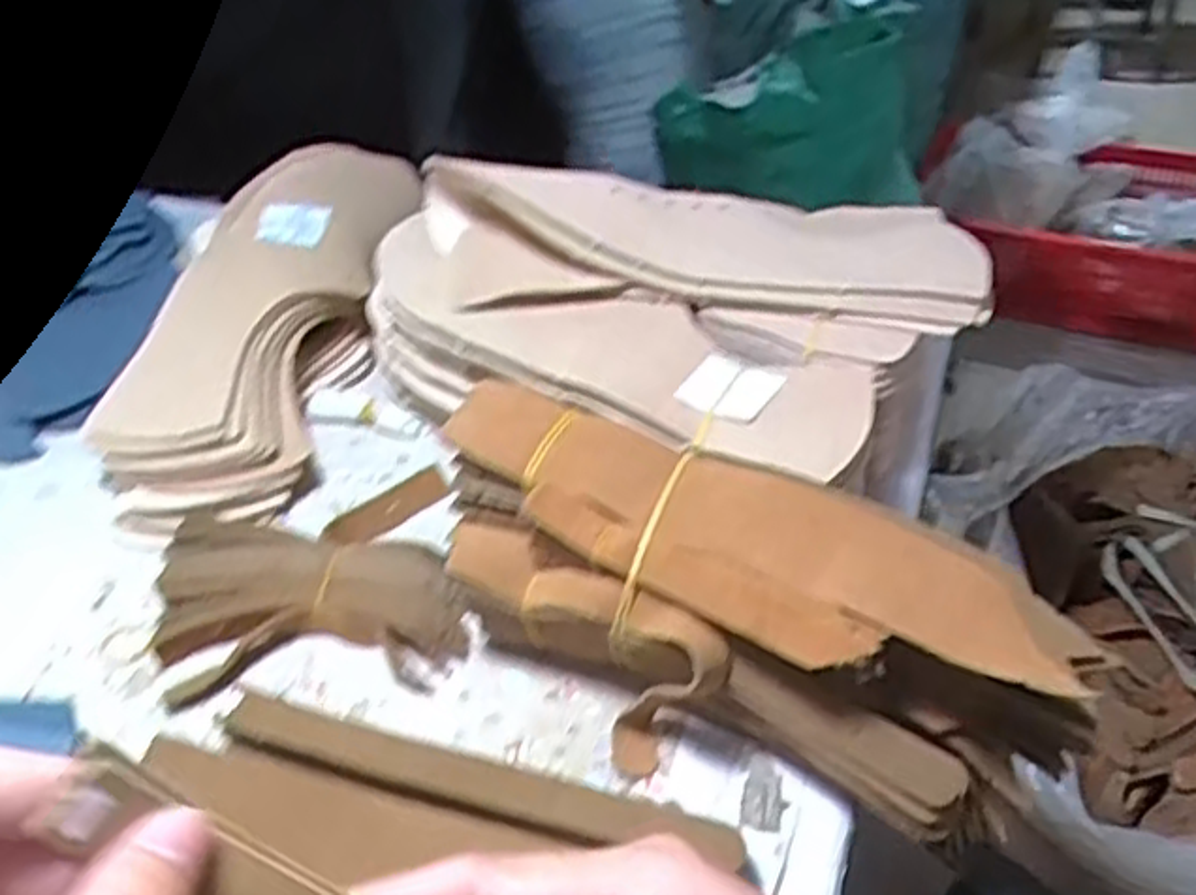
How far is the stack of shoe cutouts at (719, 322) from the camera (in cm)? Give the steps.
Edges: (375, 251), (991, 314)
Real size ≈ 28.5 cm
Size in pixels = √((991 − 375)² + (314 − 251)²) = 619 px
Focal length ≈ 1070 px
Distance = focal length × real size / size in pixels = 1070 × 28.5 / 619 = 49.3 cm
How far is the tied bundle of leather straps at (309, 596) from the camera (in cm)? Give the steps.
Edges: (149, 641), (456, 588)
Real size ≈ 12.8 cm
Size in pixels = √((456 − 149)² + (641 − 588)²) = 312 px
Distance = focal length × real size / size in pixels = 1070 × 12.8 / 312 = 43.9 cm
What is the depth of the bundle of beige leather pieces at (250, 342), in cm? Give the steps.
Edges: (392, 155), (146, 540)
Real size ≈ 24.0 cm
Size in pixels = √((392 − 146)² + (540 − 155)²) = 457 px
Distance = focal length × real size / size in pixels = 1070 × 24.0 / 457 = 56.2 cm
